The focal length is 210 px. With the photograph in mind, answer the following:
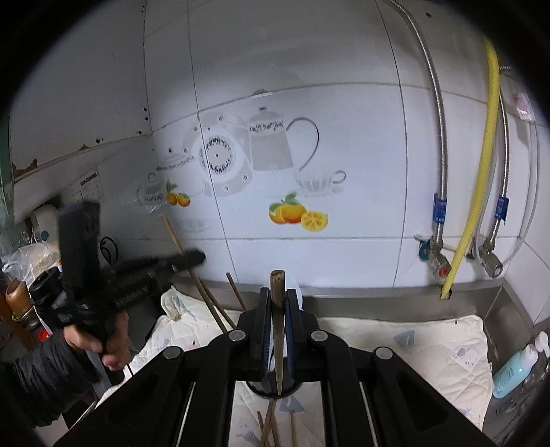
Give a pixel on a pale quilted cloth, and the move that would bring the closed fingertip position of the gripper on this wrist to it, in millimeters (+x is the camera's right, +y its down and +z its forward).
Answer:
(429, 347), offset (315, 189, 175)

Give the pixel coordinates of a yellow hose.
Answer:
(482, 173)

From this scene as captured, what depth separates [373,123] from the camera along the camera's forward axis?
249mm

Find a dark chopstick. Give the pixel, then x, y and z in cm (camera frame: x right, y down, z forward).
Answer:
(278,309), at (0.1, 4.2, 11.8)

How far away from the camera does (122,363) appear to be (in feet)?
0.525

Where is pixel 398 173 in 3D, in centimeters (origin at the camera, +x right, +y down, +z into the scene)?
(18.6, -9.7, 27.2)

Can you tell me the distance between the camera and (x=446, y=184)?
0.220 m

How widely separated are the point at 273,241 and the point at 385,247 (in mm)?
204

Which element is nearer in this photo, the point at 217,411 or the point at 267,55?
the point at 217,411

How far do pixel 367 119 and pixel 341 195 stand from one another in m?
0.127

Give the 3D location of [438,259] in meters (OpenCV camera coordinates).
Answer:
(0.249, 0.033, 0.252)

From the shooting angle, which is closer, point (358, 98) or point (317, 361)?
point (317, 361)

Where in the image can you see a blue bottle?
(512, 369)

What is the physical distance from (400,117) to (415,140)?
42mm

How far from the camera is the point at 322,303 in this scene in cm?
39.2

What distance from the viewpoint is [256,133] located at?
301 millimetres

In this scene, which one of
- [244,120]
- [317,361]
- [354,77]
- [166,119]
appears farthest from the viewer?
[166,119]

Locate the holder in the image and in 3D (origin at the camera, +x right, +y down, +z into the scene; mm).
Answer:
(271,392), at (-8, 267, 295)

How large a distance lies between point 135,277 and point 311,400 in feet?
1.125

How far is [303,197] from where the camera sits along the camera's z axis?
0.333 m

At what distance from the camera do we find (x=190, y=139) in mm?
330

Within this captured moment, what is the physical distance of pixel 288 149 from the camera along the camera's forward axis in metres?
0.302
